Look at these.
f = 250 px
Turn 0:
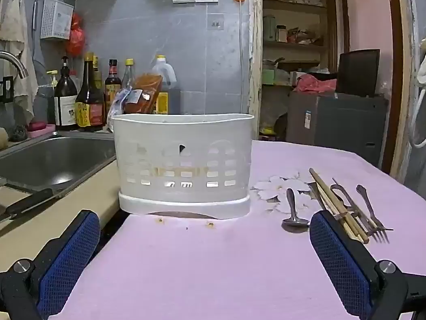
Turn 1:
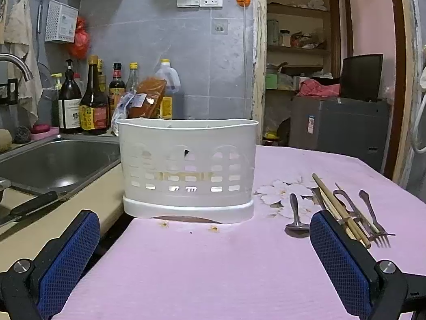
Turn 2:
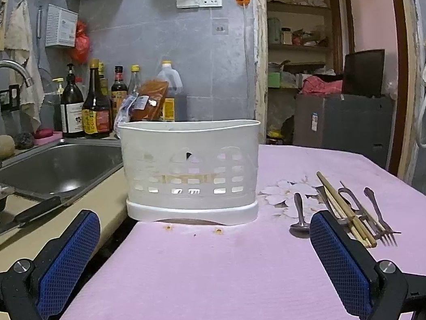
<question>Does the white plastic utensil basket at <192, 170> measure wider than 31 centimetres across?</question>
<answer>No.</answer>
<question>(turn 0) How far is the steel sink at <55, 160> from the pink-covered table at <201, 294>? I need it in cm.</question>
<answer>Around 69.6 centimetres, point to point.</answer>
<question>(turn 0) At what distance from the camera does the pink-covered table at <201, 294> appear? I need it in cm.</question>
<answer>18.9 centimetres.</answer>
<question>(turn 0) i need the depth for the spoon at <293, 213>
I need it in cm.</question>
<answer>Its depth is about 31.1 centimetres.</answer>
